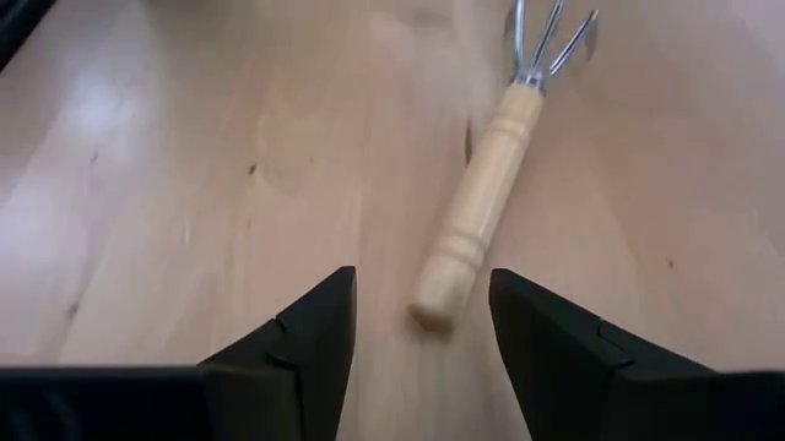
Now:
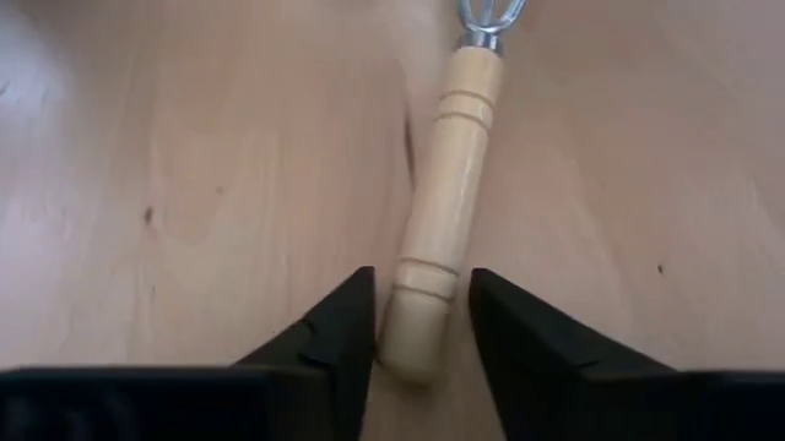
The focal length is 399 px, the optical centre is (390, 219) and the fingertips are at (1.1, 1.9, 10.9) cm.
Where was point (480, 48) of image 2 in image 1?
[527, 86]
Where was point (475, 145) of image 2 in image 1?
[512, 156]
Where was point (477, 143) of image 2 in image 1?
[515, 155]
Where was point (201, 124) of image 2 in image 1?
[301, 109]
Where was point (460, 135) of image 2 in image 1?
[501, 148]
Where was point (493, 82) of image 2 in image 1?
[534, 113]
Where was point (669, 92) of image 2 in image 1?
[685, 135]
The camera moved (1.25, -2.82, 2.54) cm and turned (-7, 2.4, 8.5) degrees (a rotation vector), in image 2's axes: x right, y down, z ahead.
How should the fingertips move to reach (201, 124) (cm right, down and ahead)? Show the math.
In image 1: (301, 109)
Lens distortion: small
Corrected for the turn = (301, 109) rotated by (7, -2.4, -8.5) degrees = (259, 70)
Parallax in x = 259 - 201 = 58 px
Pixels from centre = 259 - 390 = -131 px
Depth = (focal length * move right - pixels from centre * move ahead) / parallax = (399 * 1.25 - (-131) * 2.54) / 58 = (498.75 - (-332.74)) / 58 = 831.49 / 58 = 14.3 cm
Right of the camera = (x - centre x) * depth / focal length = (201 - 390) * 14.3 / 399 = -6.8 cm
Down from the camera = (y - centre y) * depth / focal length = (124 - 219) * 14.3 / 399 = -3.4 cm
From the fingertips = (right, down, depth) - fingertips = (-6.8, -3.4, 14.3) - (1.1, 1.9, 10.9) = (-7.9, -5.3, 3.4) cm
If I closed now, would that point be between the fingertips? no
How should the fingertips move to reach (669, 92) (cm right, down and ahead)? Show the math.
In image 1: (685, 135)
Lens distortion: small
Corrected for the turn = (685, 135) rotated by (7, -2.4, -8.5) degrees = (652, 43)
Parallax in y = 43 - 92 = -49 px
Pixels from centre = 43 - 219 = -176 px
Depth = (focal length * move down - pixels from centre * move ahead) / parallax = (399 * (-2.82) - (-176) * 2.54) / (-49) = (-1125.18 - (-447.04)) / (-49) = -678.14 / (-49) = 13.8 cm
Right of the camera = (x - centre x) * depth / focal length = (669 - 390) * 13.8 / 399 = 9.6 cm
Down from the camera = (y - centre y) * depth / focal length = (92 - 219) * 13.8 / 399 = -4.4 cm
From the fingertips = (right, down, depth) - fingertips = (9.6, -4.4, 13.8) - (1.1, 1.9, 10.9) = (8.5, -6.3, 2.9) cm
If I closed now, would that point be between the fingertips? no
